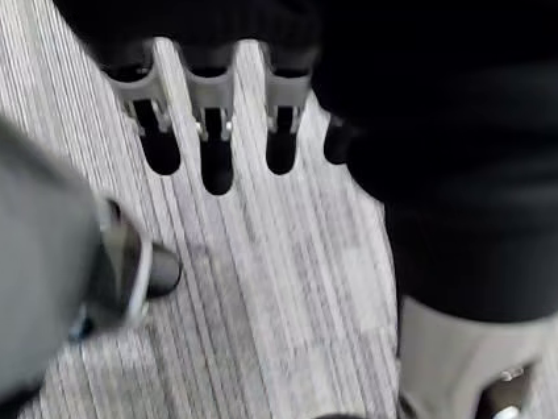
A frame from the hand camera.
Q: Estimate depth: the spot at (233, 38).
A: ~76 millimeters
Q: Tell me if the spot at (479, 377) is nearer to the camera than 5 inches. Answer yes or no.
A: yes
